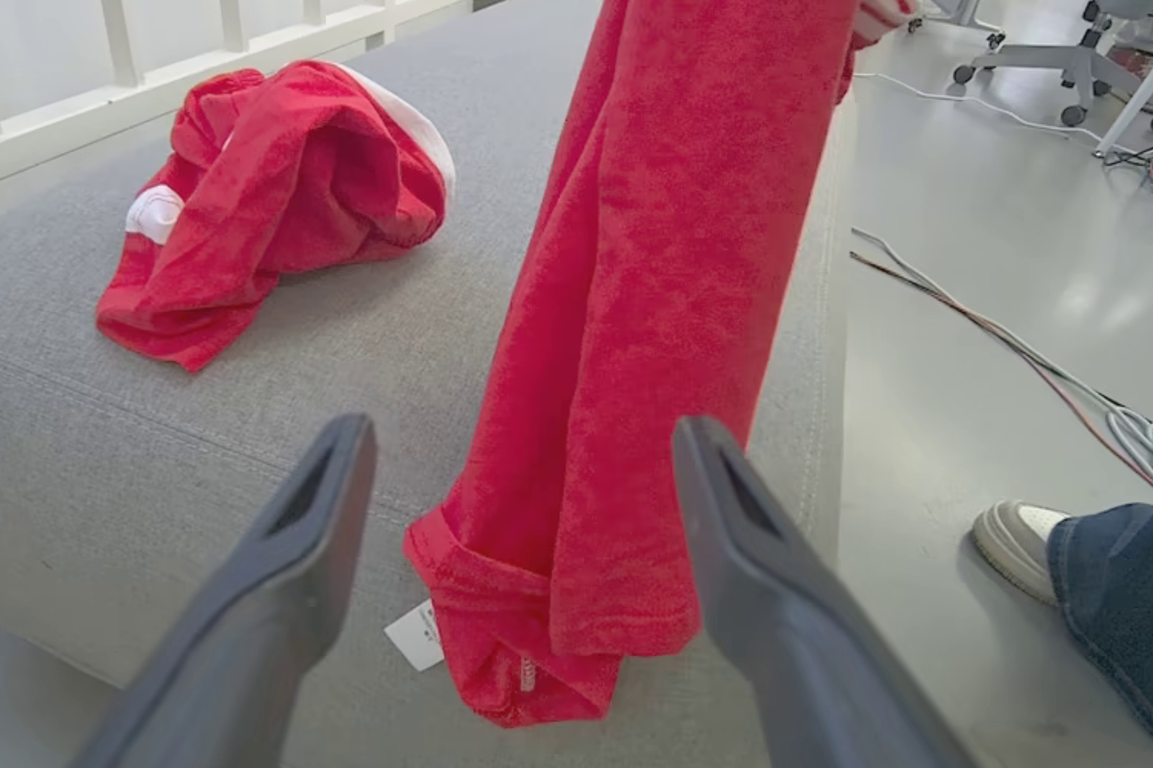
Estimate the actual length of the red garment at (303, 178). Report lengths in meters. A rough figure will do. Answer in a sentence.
The estimated length of the red garment at (303, 178) is 0.18 meters.
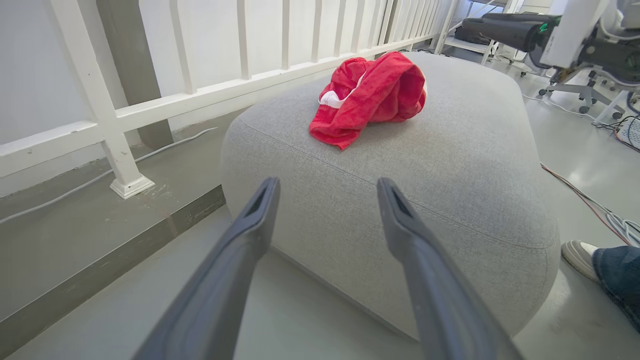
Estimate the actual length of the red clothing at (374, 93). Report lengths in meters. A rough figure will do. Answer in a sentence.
The estimated length of the red clothing at (374, 93) is 0.17 meters.
